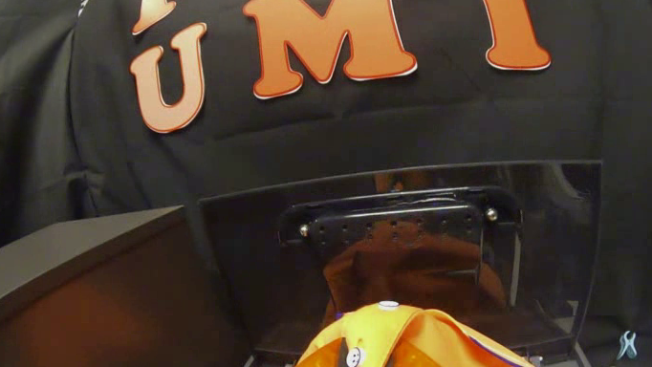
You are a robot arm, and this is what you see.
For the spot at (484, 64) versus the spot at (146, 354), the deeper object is the spot at (484, 64).
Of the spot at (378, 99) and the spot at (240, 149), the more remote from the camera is the spot at (240, 149).
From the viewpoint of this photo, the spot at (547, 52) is 50 cm away.
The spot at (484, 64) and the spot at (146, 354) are 78 cm apart.
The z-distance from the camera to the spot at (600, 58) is 45 cm.
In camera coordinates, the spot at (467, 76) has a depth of 57 cm.
